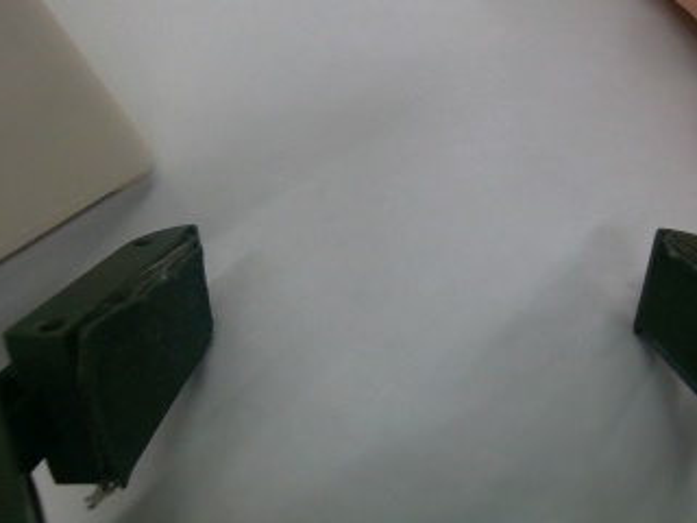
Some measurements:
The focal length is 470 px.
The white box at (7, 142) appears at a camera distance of 9 cm.
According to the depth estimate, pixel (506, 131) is 12 cm from the camera.
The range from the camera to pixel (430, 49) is 13 cm.
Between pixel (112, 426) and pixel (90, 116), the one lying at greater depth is pixel (90, 116).
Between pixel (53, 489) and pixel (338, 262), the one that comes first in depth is pixel (53, 489).
